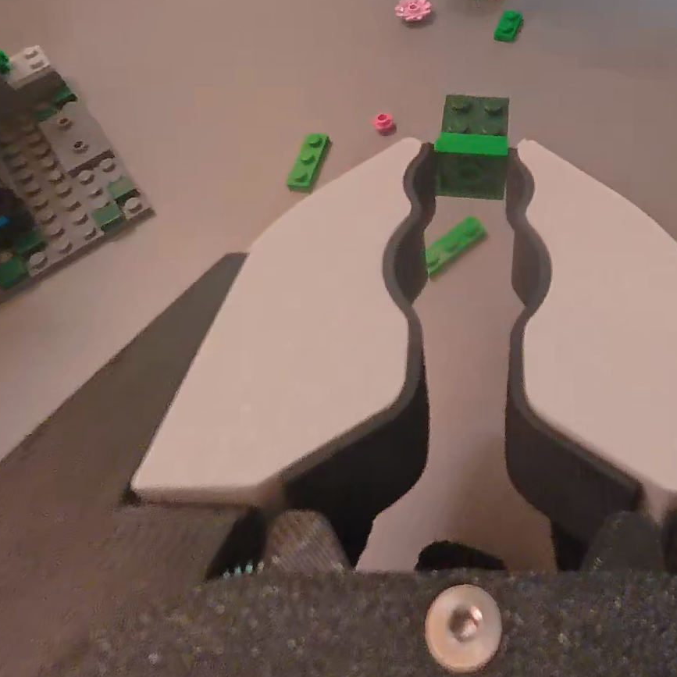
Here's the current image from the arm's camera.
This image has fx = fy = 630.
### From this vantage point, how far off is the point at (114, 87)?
roughly 26.7 cm

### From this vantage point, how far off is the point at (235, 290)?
roughly 9.2 cm

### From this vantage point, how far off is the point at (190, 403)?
roughly 7.9 cm

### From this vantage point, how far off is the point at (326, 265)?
roughly 9.4 cm

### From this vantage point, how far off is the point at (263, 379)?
roughly 8.0 cm

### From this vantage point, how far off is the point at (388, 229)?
roughly 9.8 cm

